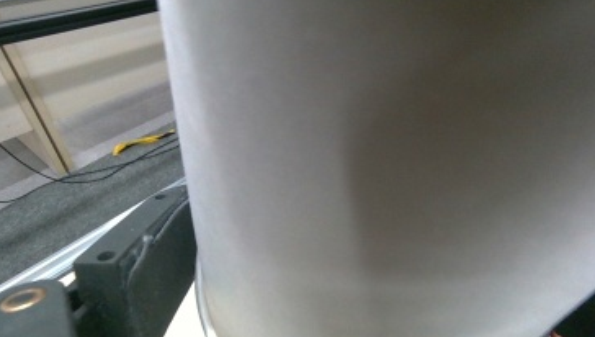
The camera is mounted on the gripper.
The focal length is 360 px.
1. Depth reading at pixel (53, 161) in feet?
It's roughly 4.7 feet from the lens.
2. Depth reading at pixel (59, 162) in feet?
It's roughly 4.7 feet from the lens.
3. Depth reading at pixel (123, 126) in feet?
It's roughly 5.7 feet from the lens.
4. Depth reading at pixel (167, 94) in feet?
It's roughly 6.5 feet from the lens.
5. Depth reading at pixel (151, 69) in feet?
It's roughly 5.2 feet from the lens.
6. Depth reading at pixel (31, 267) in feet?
It's roughly 3.8 feet from the lens.
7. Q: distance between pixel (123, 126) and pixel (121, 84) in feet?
Approximately 0.9 feet.
